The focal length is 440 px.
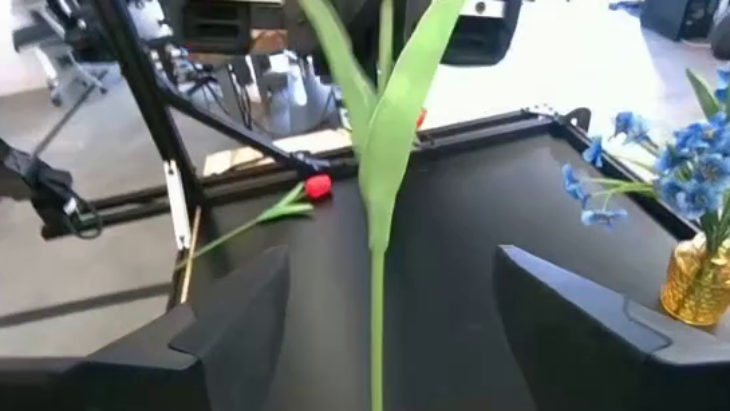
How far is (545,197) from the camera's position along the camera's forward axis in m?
0.735

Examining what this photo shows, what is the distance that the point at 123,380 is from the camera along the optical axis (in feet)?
0.132

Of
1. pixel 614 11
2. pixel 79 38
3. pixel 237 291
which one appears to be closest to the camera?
pixel 237 291

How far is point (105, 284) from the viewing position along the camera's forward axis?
196.2 centimetres

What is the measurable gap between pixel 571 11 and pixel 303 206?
4.580m

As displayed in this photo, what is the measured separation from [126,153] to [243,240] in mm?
2581

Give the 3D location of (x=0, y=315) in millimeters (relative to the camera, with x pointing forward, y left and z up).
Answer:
(1891, 1586, -478)

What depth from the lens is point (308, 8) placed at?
208 millimetres

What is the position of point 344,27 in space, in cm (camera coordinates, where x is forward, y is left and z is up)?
(20.2, 0.9, 8.3)

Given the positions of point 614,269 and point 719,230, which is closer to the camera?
point 719,230

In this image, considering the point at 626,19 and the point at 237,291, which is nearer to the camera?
the point at 237,291

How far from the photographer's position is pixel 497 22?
0.249m

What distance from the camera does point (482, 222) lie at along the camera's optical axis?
703mm

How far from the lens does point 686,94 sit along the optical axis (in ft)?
9.077

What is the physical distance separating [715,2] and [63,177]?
442.9cm

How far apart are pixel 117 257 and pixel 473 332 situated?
80.98 inches

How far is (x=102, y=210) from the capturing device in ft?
2.867

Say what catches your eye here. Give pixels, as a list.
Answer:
- stem [377, 245]
